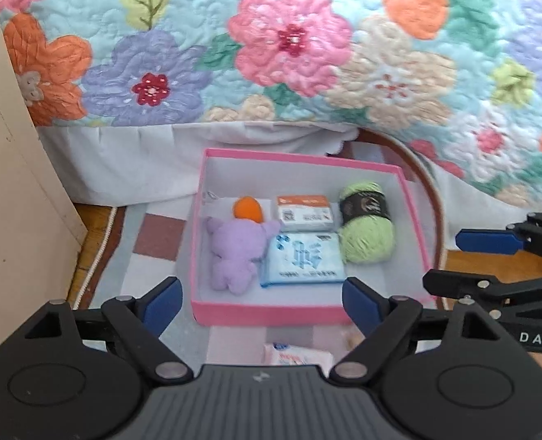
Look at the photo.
> What's the distance from my viewpoint to the small white packet at pixel <293, 355>? (in meters) A rough figure will do. Leave out the unit.
0.35
> Between the spot at <73, 236> and the floral quilt at pixel <297, 48>, what's the distance? (in meters) A rough figure will do. Leave out the unit.
0.38
> Depth order question: does the checked rug at pixel <158, 241> come after the pink-rimmed box at pixel <269, 312> going away from the camera?
yes
> Depth of the white-and-orange packet at pixel <303, 214> from the viewer? (in meters) A rough figure will do. Leave out the unit.
0.44
